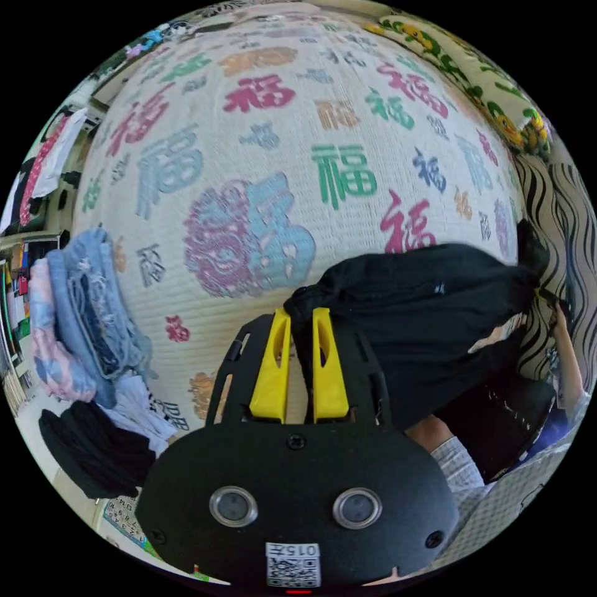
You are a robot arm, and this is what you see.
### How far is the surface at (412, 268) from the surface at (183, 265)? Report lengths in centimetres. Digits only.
39.8

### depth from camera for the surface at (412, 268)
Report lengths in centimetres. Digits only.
27.0

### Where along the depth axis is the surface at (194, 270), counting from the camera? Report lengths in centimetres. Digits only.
25.5

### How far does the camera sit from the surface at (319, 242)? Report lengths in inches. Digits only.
10.3

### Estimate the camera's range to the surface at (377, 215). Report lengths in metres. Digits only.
0.256

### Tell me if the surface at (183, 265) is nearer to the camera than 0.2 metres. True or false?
false

